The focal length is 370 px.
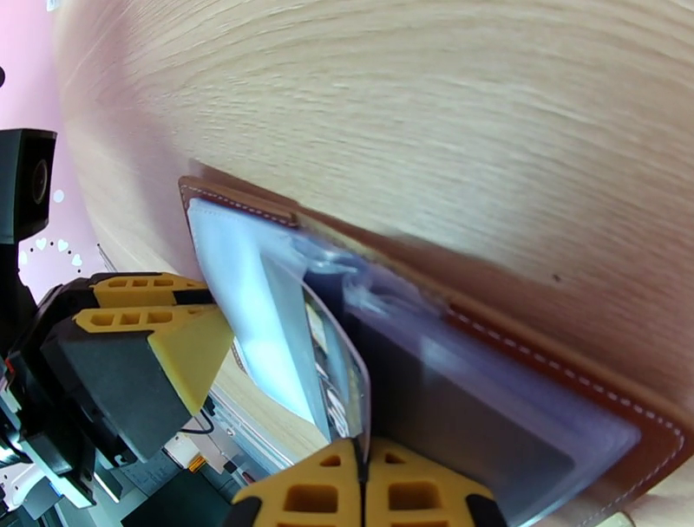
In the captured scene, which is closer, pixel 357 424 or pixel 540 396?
pixel 540 396

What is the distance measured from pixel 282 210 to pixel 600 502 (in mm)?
115

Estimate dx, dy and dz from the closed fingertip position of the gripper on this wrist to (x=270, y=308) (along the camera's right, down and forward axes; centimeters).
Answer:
(-2.9, -3.8, 1.8)

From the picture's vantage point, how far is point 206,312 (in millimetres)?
127

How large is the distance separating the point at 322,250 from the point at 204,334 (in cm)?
7.0

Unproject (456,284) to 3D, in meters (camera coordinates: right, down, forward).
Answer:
(0.019, 0.002, 0.067)

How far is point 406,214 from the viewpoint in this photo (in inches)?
2.63

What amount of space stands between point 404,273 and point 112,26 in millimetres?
185

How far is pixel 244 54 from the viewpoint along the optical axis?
0.233 ft

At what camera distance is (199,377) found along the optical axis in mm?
122

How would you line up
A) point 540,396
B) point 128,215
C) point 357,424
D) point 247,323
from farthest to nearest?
point 128,215 → point 247,323 → point 357,424 → point 540,396

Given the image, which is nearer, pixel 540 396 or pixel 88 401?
pixel 540 396

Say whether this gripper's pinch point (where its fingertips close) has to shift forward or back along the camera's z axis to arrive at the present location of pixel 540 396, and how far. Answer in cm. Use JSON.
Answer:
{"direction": "back", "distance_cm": 2.9}

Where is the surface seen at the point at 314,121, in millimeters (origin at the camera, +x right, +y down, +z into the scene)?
(-9, -30, 69)

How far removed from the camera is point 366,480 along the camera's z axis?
2.73 inches

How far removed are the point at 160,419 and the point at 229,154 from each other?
3.88 inches

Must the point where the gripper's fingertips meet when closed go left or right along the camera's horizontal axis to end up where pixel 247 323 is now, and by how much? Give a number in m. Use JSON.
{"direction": "left", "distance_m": 0.041}

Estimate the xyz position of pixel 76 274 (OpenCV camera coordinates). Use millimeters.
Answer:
(-528, 4, 524)

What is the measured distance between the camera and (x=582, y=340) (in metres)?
0.053

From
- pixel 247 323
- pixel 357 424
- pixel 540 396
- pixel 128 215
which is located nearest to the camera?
pixel 540 396

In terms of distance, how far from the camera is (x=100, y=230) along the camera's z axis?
0.405 meters

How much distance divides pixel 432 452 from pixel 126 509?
4.243 m

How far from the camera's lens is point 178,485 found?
9.801 ft

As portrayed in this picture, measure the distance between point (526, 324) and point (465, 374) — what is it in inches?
0.67

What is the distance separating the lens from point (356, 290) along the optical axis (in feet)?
0.264

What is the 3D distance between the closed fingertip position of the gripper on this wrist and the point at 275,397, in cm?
6.9
